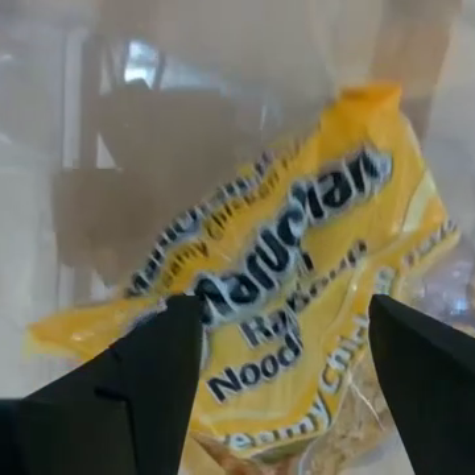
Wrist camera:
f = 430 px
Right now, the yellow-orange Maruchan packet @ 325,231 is 0.025 meters from the gripper tips.
